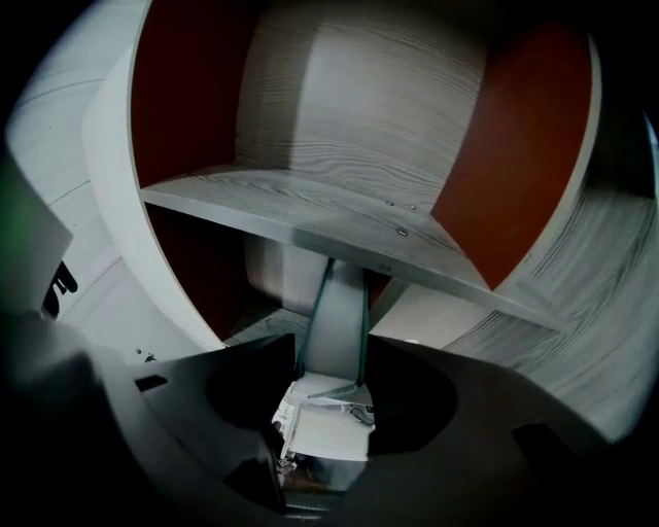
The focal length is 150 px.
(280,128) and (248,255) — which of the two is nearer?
(280,128)

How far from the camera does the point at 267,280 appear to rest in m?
0.311

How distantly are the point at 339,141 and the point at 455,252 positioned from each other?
153mm

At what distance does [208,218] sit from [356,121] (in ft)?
0.525

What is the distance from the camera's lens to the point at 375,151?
13.9 cm

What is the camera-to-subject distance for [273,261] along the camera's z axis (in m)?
0.273

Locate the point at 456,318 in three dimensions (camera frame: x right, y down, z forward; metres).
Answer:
(0.270, 0.122, 0.267)

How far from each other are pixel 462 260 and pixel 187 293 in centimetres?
29.2

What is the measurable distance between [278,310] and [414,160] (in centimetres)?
37.7

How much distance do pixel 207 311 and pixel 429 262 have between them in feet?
0.975

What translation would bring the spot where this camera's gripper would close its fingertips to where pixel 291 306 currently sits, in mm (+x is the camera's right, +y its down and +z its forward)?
(-82, 51, 239)

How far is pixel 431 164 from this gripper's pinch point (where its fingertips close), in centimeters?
19.6

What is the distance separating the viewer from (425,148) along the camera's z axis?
12.4 cm

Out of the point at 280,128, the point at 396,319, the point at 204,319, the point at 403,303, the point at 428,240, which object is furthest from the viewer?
the point at 396,319

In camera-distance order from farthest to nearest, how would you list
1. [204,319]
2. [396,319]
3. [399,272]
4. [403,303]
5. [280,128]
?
[396,319] → [403,303] → [204,319] → [280,128] → [399,272]

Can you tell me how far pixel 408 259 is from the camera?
0.224 ft

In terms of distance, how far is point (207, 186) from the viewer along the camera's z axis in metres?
0.088

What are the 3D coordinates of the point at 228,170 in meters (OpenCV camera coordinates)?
(-0.110, -0.098, 0.135)

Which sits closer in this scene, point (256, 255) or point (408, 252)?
point (408, 252)

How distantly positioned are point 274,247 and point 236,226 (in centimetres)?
18.5

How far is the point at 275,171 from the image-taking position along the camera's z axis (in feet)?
0.523

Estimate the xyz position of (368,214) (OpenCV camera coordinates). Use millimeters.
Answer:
(26, -33, 104)

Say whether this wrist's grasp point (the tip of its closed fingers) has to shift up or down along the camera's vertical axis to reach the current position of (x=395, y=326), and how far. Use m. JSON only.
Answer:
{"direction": "down", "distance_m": 0.094}

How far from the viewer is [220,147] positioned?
139 millimetres

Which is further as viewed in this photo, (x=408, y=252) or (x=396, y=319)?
(x=396, y=319)

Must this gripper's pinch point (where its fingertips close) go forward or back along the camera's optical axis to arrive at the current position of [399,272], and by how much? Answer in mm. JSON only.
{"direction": "back", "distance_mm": 37}

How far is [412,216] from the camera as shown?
0.133 meters
